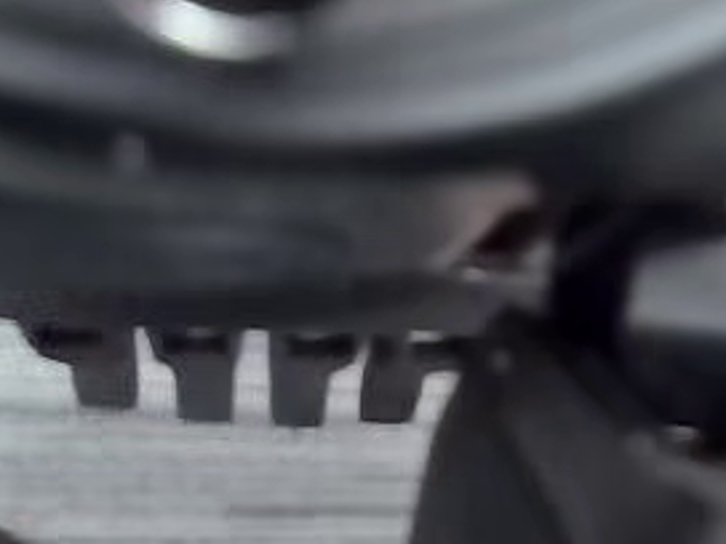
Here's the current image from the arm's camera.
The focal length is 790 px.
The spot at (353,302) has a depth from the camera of 7.5 centimeters.
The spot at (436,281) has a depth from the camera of 6.9 centimeters.
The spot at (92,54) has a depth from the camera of 4.8 centimeters.
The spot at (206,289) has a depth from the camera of 6.8 centimeters.
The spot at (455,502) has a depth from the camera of 6.2 centimeters.
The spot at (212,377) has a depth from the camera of 11.9 centimeters.
